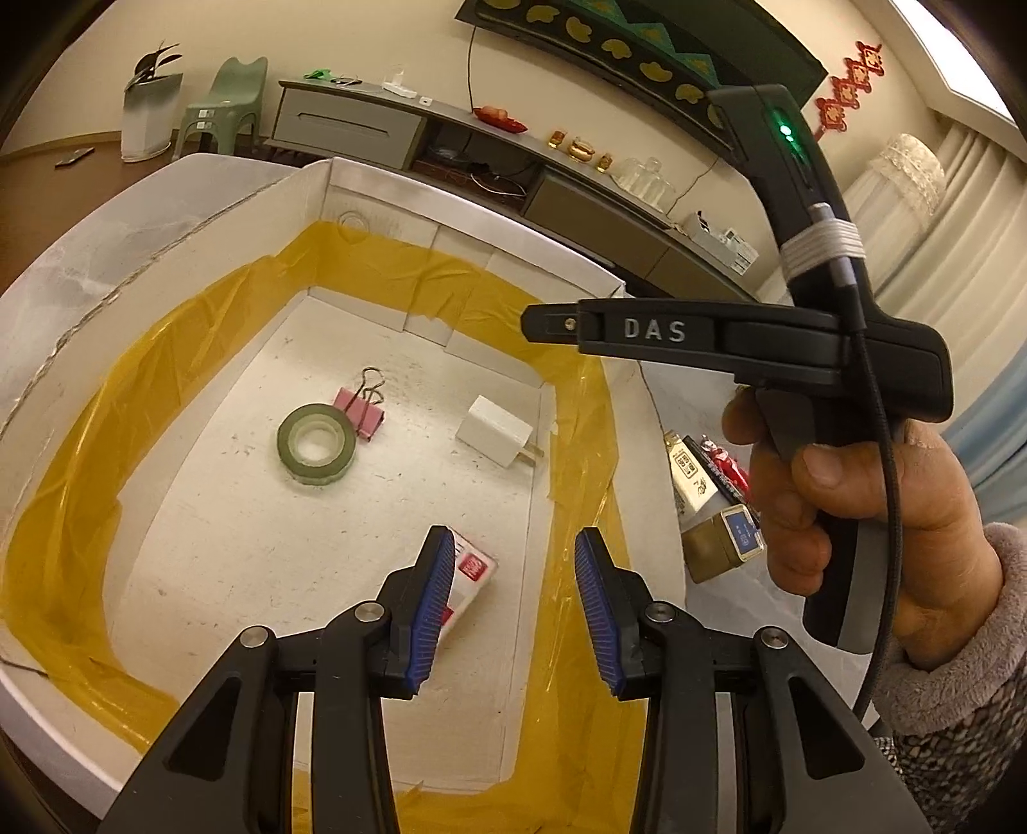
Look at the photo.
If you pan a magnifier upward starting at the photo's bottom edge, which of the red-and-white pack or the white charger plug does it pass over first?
the red-and-white pack
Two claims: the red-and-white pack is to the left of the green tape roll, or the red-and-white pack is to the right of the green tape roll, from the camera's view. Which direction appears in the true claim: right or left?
right
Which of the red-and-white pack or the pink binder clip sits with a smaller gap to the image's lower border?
the red-and-white pack
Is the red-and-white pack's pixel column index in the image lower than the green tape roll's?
no
